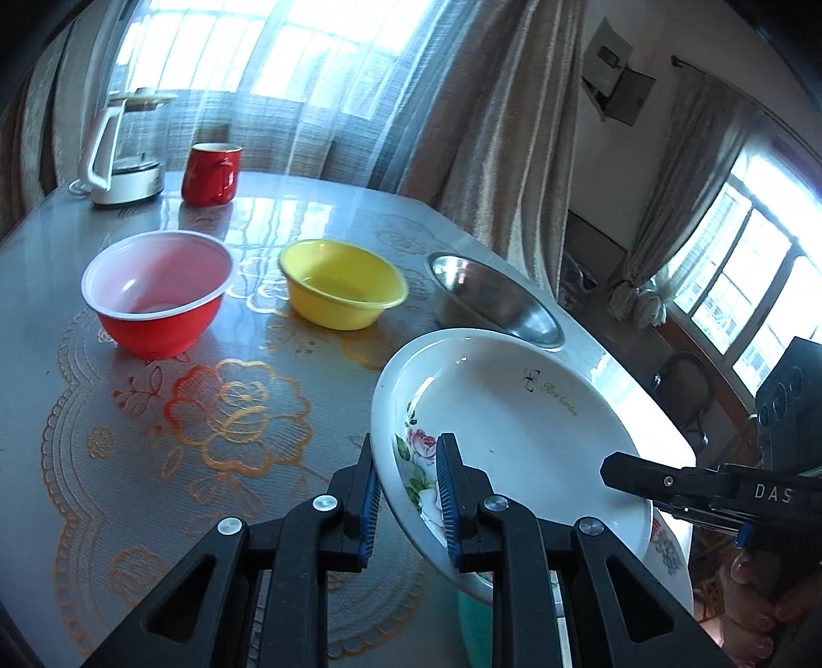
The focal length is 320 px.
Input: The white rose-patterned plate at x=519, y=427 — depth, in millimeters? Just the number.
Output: 164
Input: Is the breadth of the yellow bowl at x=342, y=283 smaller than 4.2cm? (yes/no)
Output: No
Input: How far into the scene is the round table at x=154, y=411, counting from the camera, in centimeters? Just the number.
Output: 13.7
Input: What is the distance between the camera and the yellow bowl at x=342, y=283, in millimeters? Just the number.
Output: 302
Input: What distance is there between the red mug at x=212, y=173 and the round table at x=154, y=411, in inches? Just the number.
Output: 13.6
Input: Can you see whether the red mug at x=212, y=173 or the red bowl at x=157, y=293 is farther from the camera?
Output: red mug
